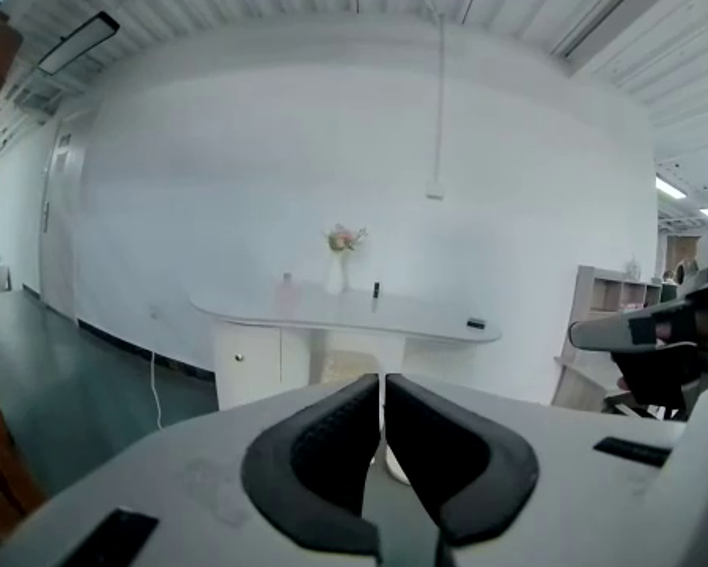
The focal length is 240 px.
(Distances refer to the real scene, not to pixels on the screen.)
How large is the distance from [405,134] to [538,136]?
85.2 cm

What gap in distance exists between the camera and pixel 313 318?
727mm

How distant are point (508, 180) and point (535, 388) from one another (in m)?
1.325

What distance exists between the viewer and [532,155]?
1047mm

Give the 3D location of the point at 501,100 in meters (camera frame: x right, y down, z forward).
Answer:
(0.868, -1.087, 1.013)

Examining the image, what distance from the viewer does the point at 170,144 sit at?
1214 millimetres

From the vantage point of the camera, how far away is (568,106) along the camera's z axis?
3.130 feet

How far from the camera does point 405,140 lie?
111.0 cm

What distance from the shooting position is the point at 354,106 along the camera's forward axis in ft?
3.617

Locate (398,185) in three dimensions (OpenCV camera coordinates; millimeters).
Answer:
(230, -511, 1149)

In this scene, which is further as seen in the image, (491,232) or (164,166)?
(164,166)

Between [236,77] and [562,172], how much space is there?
2147 millimetres

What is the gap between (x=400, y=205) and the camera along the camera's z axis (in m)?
1.164

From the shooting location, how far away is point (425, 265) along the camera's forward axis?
3.923 ft

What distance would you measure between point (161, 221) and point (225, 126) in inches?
28.57

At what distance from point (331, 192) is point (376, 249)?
1.258 feet

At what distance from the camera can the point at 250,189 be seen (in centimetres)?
121.5

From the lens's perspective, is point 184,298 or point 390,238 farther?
point 184,298

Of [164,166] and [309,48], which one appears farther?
[164,166]

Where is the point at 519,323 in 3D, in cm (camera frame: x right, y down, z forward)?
(95.9, 25.4, 119.7)

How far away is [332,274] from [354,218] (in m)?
0.338
